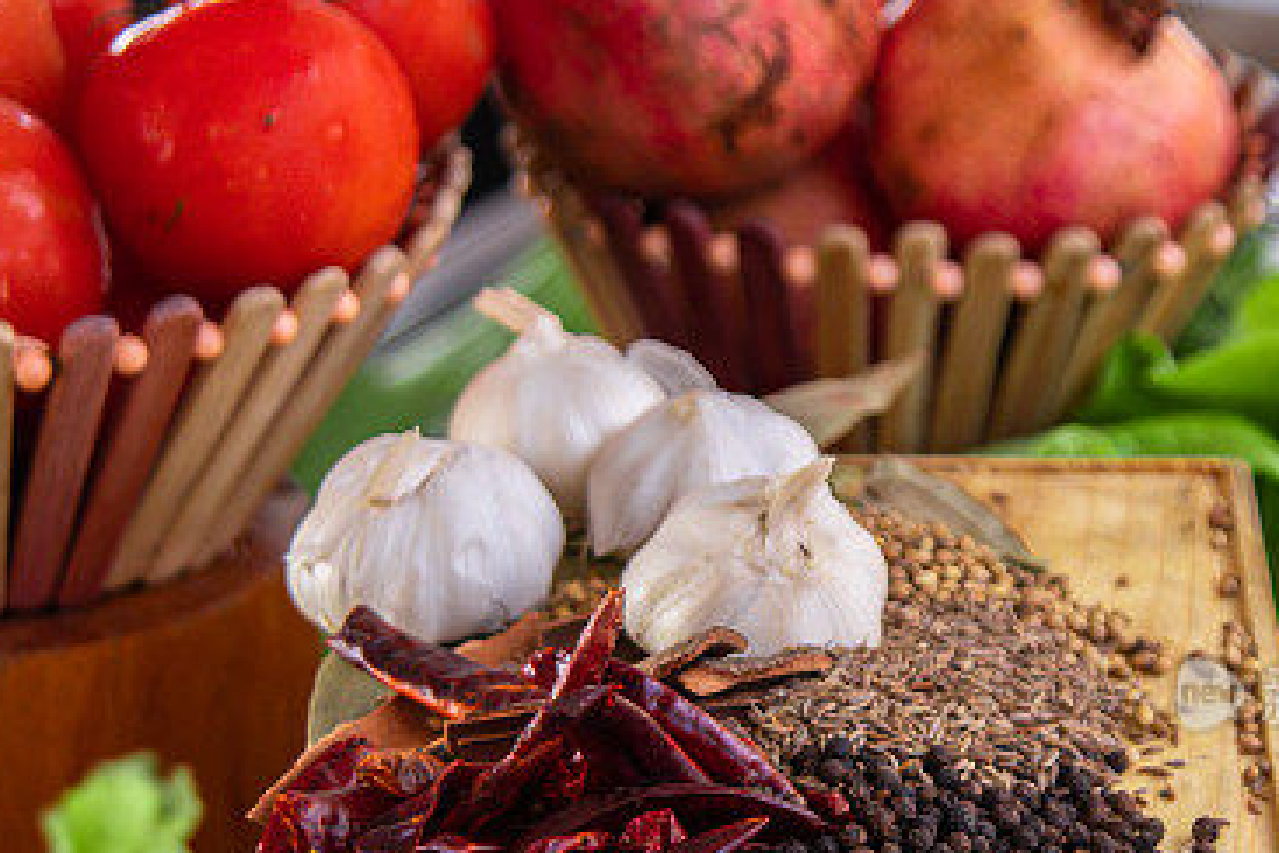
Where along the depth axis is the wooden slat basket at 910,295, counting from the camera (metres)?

about 0.918 m

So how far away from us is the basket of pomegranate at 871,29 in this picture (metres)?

about 0.936 m

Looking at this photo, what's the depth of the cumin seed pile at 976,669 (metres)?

about 0.814 m

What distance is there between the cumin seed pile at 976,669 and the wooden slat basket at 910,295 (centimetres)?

about 13.9 cm

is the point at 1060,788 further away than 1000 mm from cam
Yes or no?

no

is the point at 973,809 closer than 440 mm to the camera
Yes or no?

no

